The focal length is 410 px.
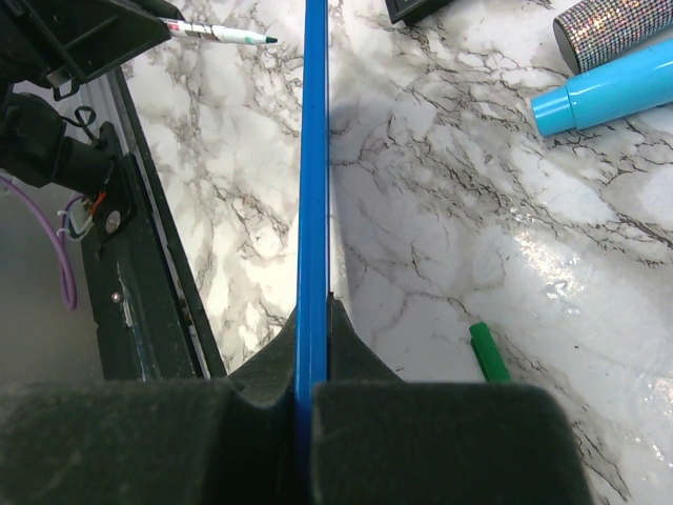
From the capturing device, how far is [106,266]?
503 mm

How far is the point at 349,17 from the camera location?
39.2 centimetres

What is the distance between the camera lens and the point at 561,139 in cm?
26.1

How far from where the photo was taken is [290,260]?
0.353 metres

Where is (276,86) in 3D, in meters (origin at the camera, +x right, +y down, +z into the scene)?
(-0.065, -0.173, 0.424)

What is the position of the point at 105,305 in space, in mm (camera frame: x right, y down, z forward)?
(-275, 60, 482)

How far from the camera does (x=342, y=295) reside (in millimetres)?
317

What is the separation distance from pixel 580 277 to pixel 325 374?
20.9 cm

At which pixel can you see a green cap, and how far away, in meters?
(487, 351), 0.245 meters

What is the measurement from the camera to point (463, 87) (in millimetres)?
308

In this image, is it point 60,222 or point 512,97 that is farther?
point 60,222

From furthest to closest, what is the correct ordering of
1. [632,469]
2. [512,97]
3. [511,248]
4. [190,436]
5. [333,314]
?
[512,97] > [511,248] > [632,469] > [333,314] > [190,436]

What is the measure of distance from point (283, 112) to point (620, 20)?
27.8 centimetres

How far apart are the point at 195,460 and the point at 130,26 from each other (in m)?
0.310

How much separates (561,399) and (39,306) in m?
0.643

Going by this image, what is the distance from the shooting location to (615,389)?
21.4 cm

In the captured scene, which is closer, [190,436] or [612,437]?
[190,436]

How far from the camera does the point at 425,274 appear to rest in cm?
28.6
